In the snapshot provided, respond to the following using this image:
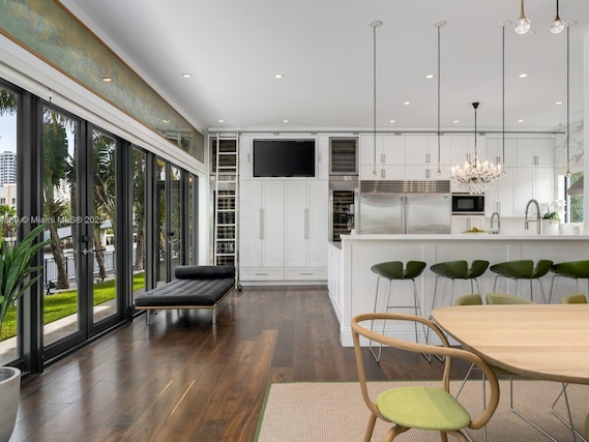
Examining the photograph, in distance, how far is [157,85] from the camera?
5287mm

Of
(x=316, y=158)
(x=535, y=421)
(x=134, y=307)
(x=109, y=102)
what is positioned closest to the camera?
(x=535, y=421)

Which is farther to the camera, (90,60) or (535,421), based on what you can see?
(90,60)

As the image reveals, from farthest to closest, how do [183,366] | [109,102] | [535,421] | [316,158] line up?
[316,158], [109,102], [183,366], [535,421]

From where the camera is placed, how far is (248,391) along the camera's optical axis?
8.96 ft

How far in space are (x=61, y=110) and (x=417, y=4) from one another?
325 centimetres

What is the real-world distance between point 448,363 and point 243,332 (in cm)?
295

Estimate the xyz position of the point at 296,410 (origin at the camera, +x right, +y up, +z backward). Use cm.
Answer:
(1, -120, -244)

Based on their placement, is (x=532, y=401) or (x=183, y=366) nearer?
(x=532, y=401)

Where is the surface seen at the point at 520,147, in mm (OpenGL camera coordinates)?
(4358, 1419, -7350)

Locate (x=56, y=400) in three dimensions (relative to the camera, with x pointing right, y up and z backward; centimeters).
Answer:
(-160, -121, -264)

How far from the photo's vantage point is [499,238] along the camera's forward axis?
12.3ft

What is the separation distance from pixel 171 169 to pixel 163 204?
26.6 inches

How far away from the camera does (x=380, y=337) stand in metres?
1.43

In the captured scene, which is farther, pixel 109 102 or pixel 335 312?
pixel 335 312

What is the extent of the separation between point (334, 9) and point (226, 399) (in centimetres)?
327

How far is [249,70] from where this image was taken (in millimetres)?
4764

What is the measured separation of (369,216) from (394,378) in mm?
4538

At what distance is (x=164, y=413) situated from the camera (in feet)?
7.97

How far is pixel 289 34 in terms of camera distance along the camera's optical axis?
3.85 metres

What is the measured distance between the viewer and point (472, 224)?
725 cm

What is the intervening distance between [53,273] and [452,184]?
646 cm

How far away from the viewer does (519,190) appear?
23.9 ft
